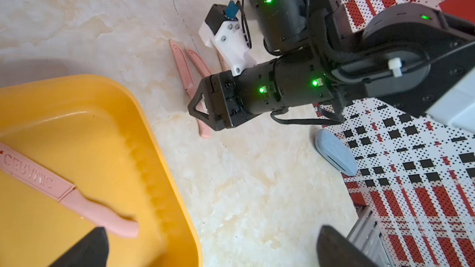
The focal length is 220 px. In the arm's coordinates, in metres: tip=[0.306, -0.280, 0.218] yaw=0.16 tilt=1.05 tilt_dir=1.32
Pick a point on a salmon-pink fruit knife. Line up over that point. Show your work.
Salmon-pink fruit knife: at (58, 185)
Spot straight below the gripper: (106, 231)
Gap right in the picture ≈ -0.056 m
Gap up in the picture ≈ 0.040 m
Picture right, in the arm's axes = (cos(yaw), sin(yaw)) = (cos(0.16), sin(0.16)) = (0.987, 0.159)
Picture up, in the arm's axes = (-sin(yaw), cos(yaw)) = (-0.159, 0.987)
Move = gap right * picture right + gap up * picture up = -0.056 * (0.987, 0.159) + 0.040 * (-0.159, 0.987) = (-0.062, 0.031) m
Goal = tip + move = (0.306, -0.280) + (-0.062, 0.031) = (0.244, -0.249) m
Length of the move = sqrt((-0.062)^2 + 0.031^2) = 0.069 m
Lined up already (within 0.02 m)? 0.069 >= 0.02, so no
